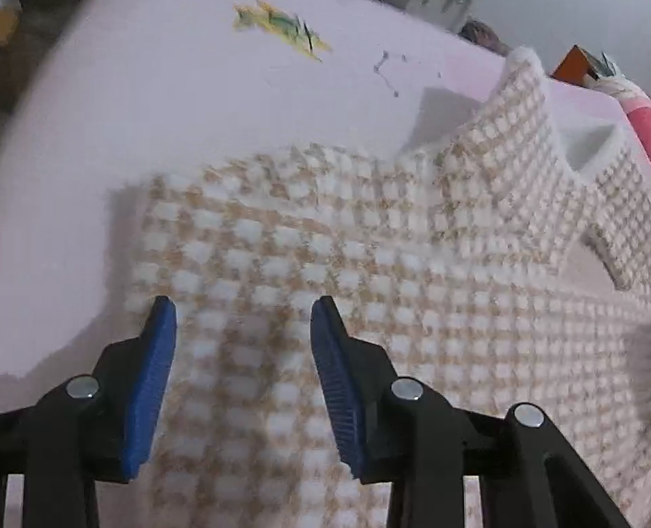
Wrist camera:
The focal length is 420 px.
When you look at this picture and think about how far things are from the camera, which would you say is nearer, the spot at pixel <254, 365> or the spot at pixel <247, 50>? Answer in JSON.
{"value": "spot at pixel <254, 365>"}
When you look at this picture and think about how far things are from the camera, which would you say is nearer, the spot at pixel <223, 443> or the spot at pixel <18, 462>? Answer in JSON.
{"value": "spot at pixel <18, 462>"}
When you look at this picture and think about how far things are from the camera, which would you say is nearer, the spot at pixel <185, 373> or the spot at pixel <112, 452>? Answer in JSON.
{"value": "spot at pixel <112, 452>"}
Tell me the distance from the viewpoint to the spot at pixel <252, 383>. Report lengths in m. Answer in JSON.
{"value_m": 0.120}
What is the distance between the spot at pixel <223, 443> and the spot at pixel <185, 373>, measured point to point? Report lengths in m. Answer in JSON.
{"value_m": 0.023}
